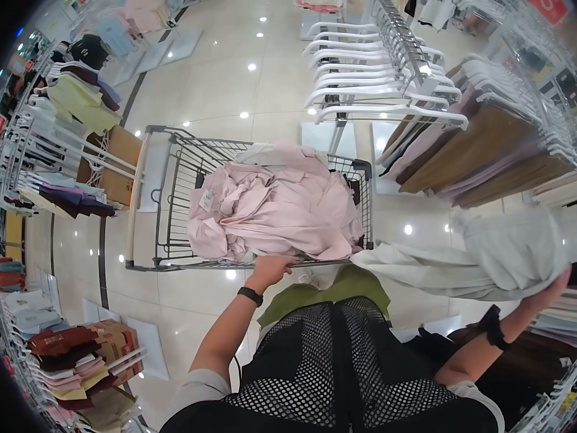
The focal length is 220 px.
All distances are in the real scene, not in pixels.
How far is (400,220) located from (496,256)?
1626mm

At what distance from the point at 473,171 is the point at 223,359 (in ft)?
4.312

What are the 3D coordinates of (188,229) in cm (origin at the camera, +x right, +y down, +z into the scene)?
(-35.1, 4.7, 72.7)

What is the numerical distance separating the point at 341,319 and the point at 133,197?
2.365 ft

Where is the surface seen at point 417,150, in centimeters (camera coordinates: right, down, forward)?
(56.7, -29.6, 83.6)

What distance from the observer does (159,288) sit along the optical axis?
1.476 m

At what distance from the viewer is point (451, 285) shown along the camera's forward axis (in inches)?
18.31

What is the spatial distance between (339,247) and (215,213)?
1.632 ft

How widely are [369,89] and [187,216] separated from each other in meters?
0.708

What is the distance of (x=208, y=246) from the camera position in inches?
29.81

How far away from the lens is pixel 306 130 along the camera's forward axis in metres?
1.599

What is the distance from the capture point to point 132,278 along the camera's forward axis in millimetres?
1377

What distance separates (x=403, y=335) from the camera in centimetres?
130.7

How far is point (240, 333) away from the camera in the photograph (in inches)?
18.54

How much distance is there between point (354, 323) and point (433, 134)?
0.782m

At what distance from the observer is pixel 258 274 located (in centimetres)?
59.3

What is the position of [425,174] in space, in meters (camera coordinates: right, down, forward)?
(0.741, -0.230, 1.033)

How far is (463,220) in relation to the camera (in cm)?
44.5
